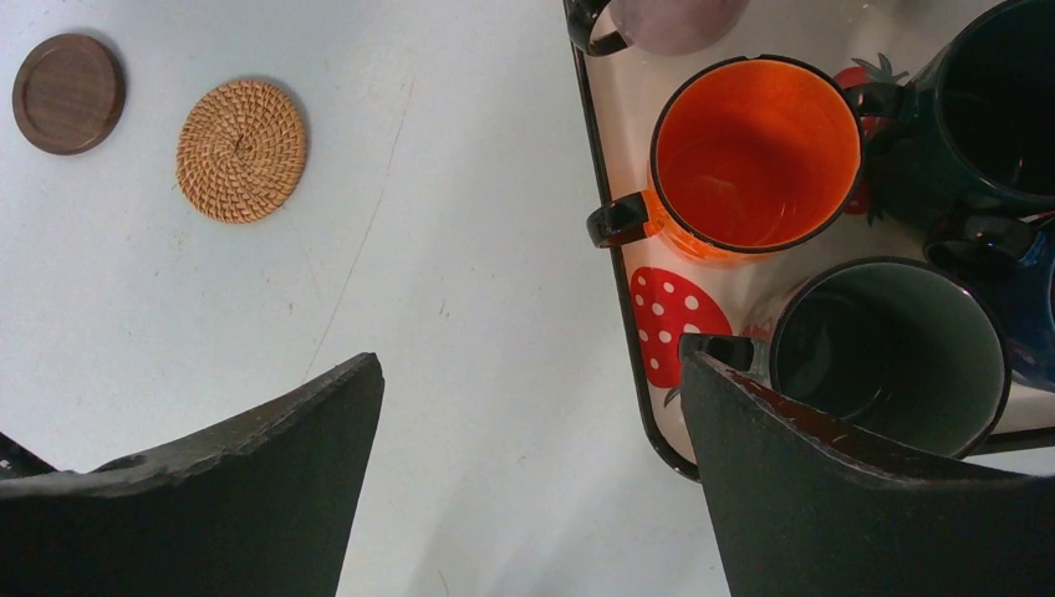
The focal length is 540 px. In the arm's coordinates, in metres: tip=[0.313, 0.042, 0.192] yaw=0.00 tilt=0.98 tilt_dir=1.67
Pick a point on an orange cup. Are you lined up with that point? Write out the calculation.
Orange cup: at (757, 137)
Going straight down, the gripper lands at: (575, 354)
Error right in the picture ≈ 0.102 m
Error up in the picture ≈ 0.118 m
Picture right, in the arm's axes = (cos(yaw), sin(yaw)) = (cos(0.00), sin(0.00)) = (1.000, 0.000)
Picture up, in the arm's axes = (-sin(yaw), cos(yaw)) = (0.000, 1.000)
Move = error right × picture right + error up × picture up = 0.102 × (1.000, 0.000) + 0.118 × (0.000, 1.000) = (0.102, 0.118) m
Goal = tip + move = (0.313, 0.042) + (0.102, 0.118) = (0.415, 0.160) m
Length of the move = √(0.102² + 0.118²) = 0.156 m
Lined up (within 0.02 m)? 0.156 ≥ 0.02, so no
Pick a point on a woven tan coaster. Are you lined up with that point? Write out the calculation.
Woven tan coaster: at (243, 139)
Going straight down, the gripper lands at: (575, 354)
Error right in the picture ≈ -0.227 m
Error up in the picture ≈ 0.146 m
Picture right, in the arm's axes = (cos(yaw), sin(yaw)) = (cos(0.00), sin(0.00)) = (1.000, 0.000)
Picture up, in the arm's axes = (-sin(yaw), cos(yaw)) = (0.000, 1.000)
Move = error right × picture right + error up × picture up = -0.227 × (1.000, 0.000) + 0.146 × (0.000, 1.000) = (-0.227, 0.146) m
Goal = tip + move = (0.313, 0.042) + (-0.227, 0.146) = (0.086, 0.188) m
Length of the move = √((-0.227)² + 0.146²) = 0.270 m
Lined up (within 0.02 m)? 0.270 ≥ 0.02, so no
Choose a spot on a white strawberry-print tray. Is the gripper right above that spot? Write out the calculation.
White strawberry-print tray: at (866, 40)
Going straight down, the gripper lands at: (575, 354)
Error right in the picture ≈ 0.171 m
Error up in the picture ≈ 0.181 m
Picture right, in the arm's axes = (cos(yaw), sin(yaw)) = (cos(0.00), sin(0.00)) = (1.000, 0.000)
Picture up, in the arm's axes = (-sin(yaw), cos(yaw)) = (0.000, 1.000)
Move = error right × picture right + error up × picture up = 0.171 × (1.000, 0.000) + 0.181 × (0.000, 1.000) = (0.171, 0.181) m
Goal = tip + move = (0.313, 0.042) + (0.171, 0.181) = (0.484, 0.223) m
Length of the move = √(0.171² + 0.181²) = 0.249 m
Lined up (within 0.02 m)? 0.249 ≥ 0.02, so no
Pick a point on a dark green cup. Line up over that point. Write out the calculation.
Dark green cup: at (990, 148)
Going straight down, the gripper lands at: (575, 354)
Error right in the picture ≈ 0.220 m
Error up in the picture ≈ 0.107 m
Picture right, in the arm's axes = (cos(yaw), sin(yaw)) = (cos(0.00), sin(0.00)) = (1.000, 0.000)
Picture up, in the arm's axes = (-sin(yaw), cos(yaw)) = (0.000, 1.000)
Move = error right × picture right + error up × picture up = 0.220 × (1.000, 0.000) + 0.107 × (0.000, 1.000) = (0.220, 0.107) m
Goal = tip + move = (0.313, 0.042) + (0.220, 0.107) = (0.533, 0.149) m
Length of the move = √(0.220² + 0.107²) = 0.245 m
Lined up already (within 0.02 m)? 0.245 ≥ 0.02, so no
